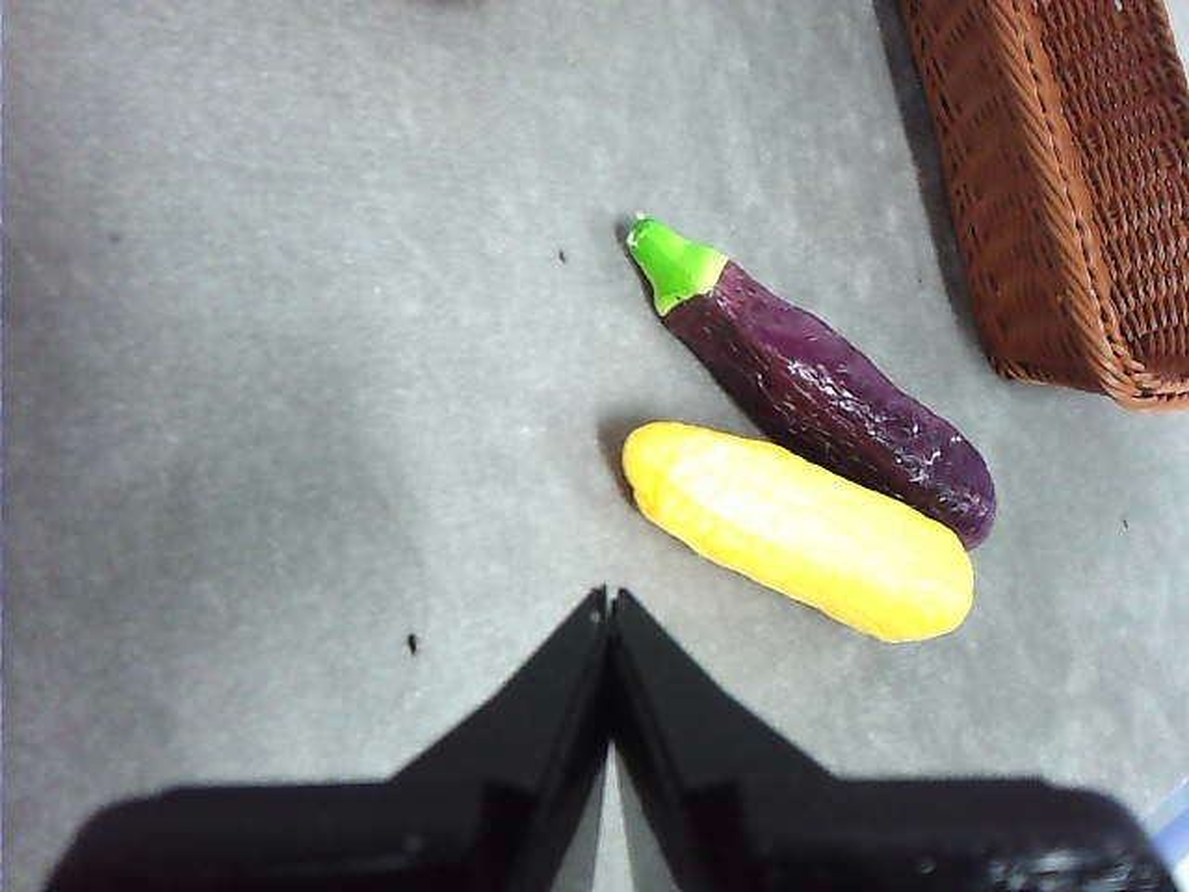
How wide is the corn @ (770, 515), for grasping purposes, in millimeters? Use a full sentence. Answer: The estimated width of the corn @ (770, 515) is 38 millimeters.
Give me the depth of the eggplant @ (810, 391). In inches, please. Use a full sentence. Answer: Relative to the camera, the eggplant @ (810, 391) sits at a depth of 10.5 inches.
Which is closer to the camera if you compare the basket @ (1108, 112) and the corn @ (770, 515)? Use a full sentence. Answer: The nearer to the camera, of the basket @ (1108, 112) and the corn @ (770, 515), is the corn.
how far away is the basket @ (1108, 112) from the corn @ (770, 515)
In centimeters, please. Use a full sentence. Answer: Measured point to point, the corn @ (770, 515) and the basket @ (1108, 112) are 35.4 centimeters apart.
